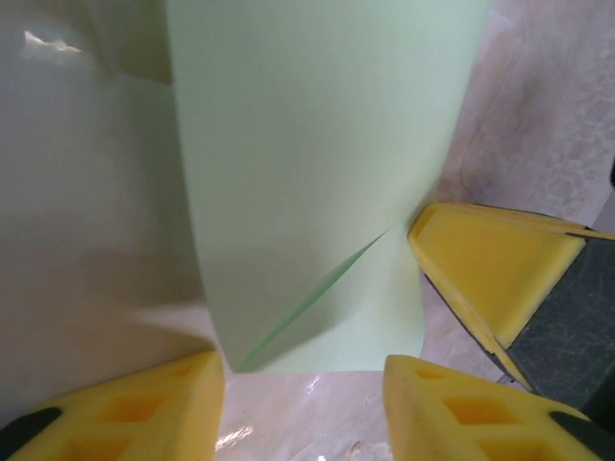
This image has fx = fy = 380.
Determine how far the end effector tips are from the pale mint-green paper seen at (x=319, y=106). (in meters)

0.063 m

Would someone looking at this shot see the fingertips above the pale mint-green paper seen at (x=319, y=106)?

no

